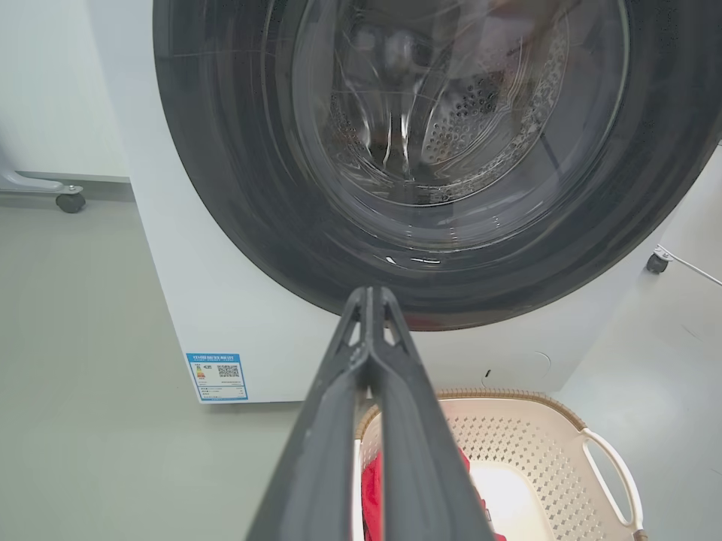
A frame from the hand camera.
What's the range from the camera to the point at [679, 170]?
34.6 centimetres or so.
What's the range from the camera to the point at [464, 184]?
40.8 centimetres or so.
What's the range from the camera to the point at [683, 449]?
61.6 centimetres or so.
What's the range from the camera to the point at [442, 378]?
55.1 centimetres or so.
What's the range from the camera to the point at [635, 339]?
85.0 centimetres or so.
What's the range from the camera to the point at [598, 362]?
76.8 centimetres or so.
